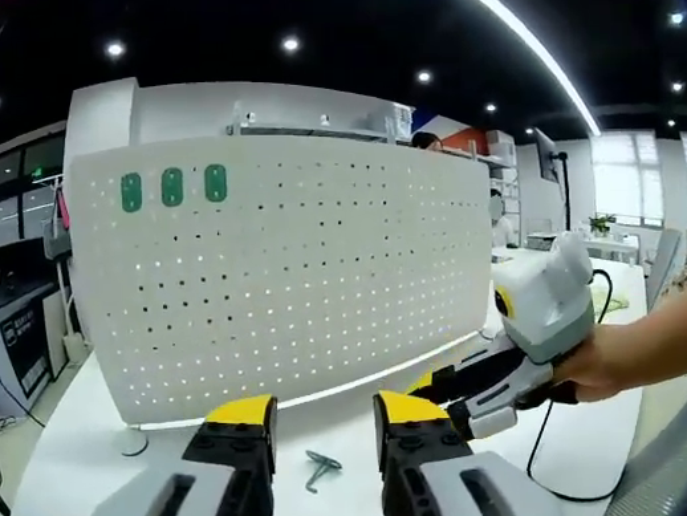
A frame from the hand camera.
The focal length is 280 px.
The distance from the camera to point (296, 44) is 222.2 cm.
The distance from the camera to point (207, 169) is 28.2 cm.
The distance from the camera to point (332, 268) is 37.2 cm.
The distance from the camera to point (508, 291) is 16.6 cm.
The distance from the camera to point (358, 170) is 37.5 cm.
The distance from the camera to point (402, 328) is 44.7 cm.
